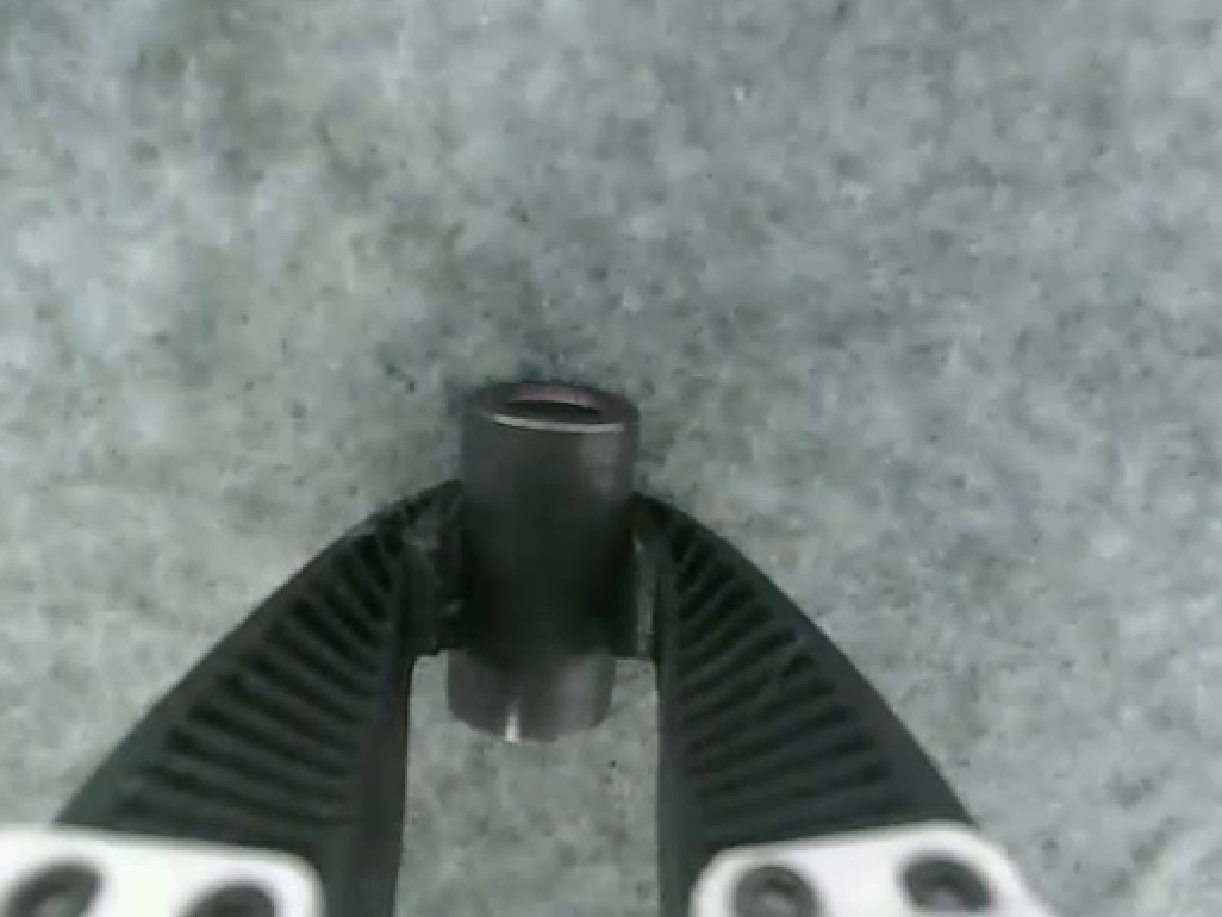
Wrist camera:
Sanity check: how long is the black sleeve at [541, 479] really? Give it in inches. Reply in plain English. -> I make the black sleeve at [541, 479] about 1.5 in.
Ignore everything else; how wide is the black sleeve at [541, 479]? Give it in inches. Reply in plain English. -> Around 0.7 in across.
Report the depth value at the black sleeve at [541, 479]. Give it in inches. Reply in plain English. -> About 4.2 in from the camera.
